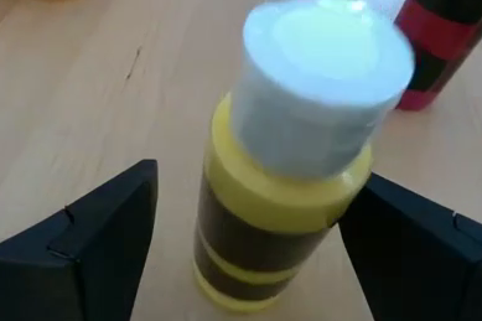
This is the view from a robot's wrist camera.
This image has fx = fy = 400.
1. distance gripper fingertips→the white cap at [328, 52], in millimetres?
57 millimetres away.
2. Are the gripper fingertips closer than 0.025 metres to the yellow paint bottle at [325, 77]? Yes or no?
no
